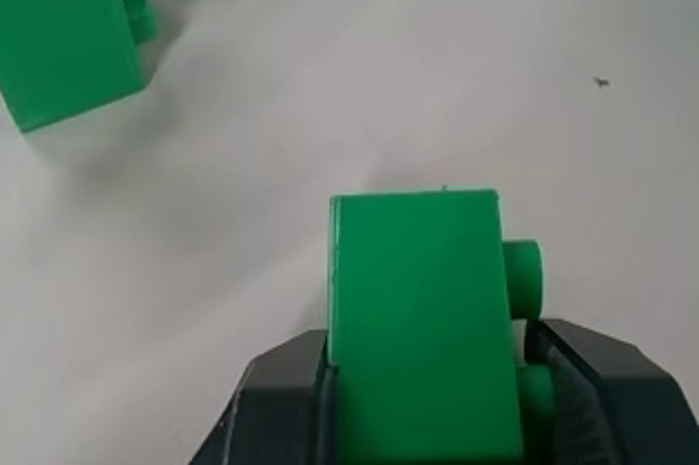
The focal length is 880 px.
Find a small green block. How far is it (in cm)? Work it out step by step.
Position in the image: (419, 335)
Edges: (328, 344), (514, 344)
Apparent span = 514 - 328 = 186 px
Real span ≈ 1.8 cm
Depth = focal length × real span / apparent span = 880 × 1.8 / 186 = 8.5 cm
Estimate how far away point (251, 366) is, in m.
0.083
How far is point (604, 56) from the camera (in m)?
0.140
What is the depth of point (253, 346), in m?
0.113
